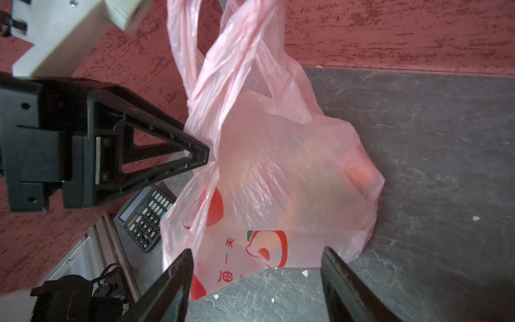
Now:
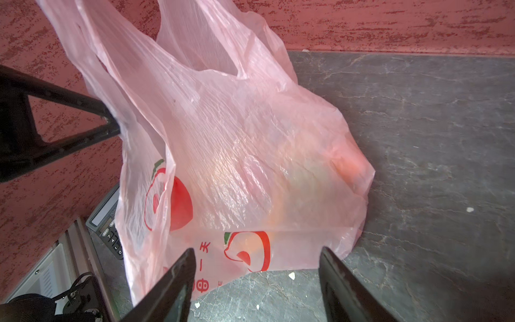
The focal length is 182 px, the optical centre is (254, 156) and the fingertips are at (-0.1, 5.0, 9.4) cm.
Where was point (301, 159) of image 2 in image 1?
[317, 167]
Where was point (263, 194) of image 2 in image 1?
[284, 197]
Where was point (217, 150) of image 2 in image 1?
[245, 158]
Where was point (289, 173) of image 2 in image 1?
[306, 179]
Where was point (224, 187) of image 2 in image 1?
[250, 190]
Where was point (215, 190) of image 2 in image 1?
[242, 193]
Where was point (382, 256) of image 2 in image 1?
[391, 258]
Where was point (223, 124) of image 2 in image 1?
[252, 135]
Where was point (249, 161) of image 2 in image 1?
[272, 168]
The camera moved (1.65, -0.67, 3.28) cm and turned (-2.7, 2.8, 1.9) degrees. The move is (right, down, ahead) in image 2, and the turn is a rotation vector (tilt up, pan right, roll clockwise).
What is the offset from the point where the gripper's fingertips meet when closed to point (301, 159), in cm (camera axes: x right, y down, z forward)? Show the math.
In image 1: (317, 167)
Lens distortion: small
Without the rotation = (317, 167) rotated by (2.7, -2.8, -1.9) degrees = (307, 156)
Disparity in x = 307 - 301 = 6 px, too small to triangulate
Estimated depth ~ 18.3 cm
Right of the camera = (x - centre x) * depth / focal length = (301 - 254) * 18.3 / 182 = 4.7 cm
Down from the camera = (y - centre y) * depth / focal length = (159 - 156) * 18.3 / 182 = 0.3 cm
From the fingertips = (right, down, depth) - fingertips = (4.7, 0.3, 18.3) - (-0.1, 5.0, 9.4) = (4.8, -4.7, 8.9) cm
Would the fingertips close on that exact spot? no
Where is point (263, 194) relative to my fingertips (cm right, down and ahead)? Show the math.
In image 1: (284, 197)
Lens distortion: small
Without the rotation = (284, 197) rotated by (2.7, -2.8, -1.9) degrees = (276, 187)
Disparity in x = 276 - 263 = 13 px
Pixels from centre = 276 - 254 = 22 px
Depth = (focal length * move right - pixels from centre * move ahead) / disparity = (182 * 1.65 - 22 * 3.28) / 13 = (300.3 - 72.16) / 13 = 228.14 / 13 = 17.5 cm
Right of the camera ~ 0.8 cm
Down from the camera ~ 3.4 cm
From the fingertips = (right, down, depth) - fingertips = (0.8, 3.4, 17.5) - (-0.1, 5.0, 9.4) = (0.9, -1.6, 8.1) cm
Would the fingertips close on that exact spot? no
